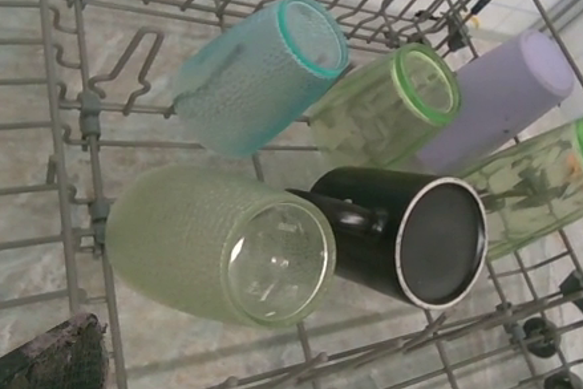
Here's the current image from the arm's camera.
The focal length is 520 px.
Should someone who says the teal cup appears right of the gripper in the wrist camera view be corrected?
Options: yes | no
=> yes
If the gripper shifted slightly left, as seen from its camera, would its distance to the teal cup become larger or smaller?
Options: smaller | larger
=> smaller
After turning the picture upside down, would the black mug end up nearer the bottom edge than the teal cup?
Options: yes | no
=> no
If the black mug were shoved to the right across the picture, would it head toward the edge or the middle?
Options: the middle | the edge
=> the edge
